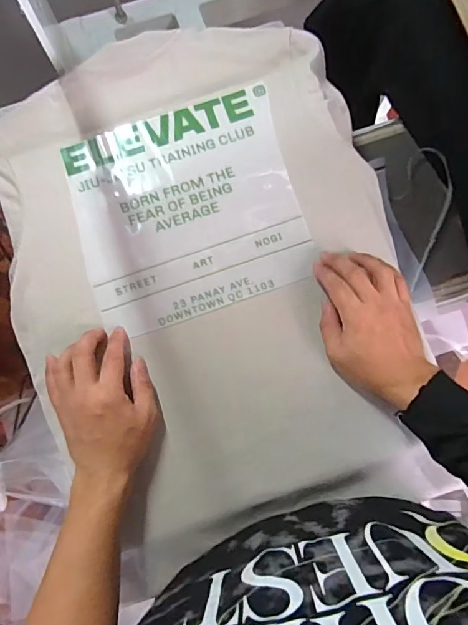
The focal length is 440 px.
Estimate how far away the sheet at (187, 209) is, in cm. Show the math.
Endpoints: (82, 255), (294, 189)
Real size ~ 25.7 cm
Size in pixels = sqrt((294 - 82)**2 + (255 - 189)**2) = 222 px
Distance from the camera = focal length * real size / size in pixels = 440 * 25.7 / 222 = 50.9 cm
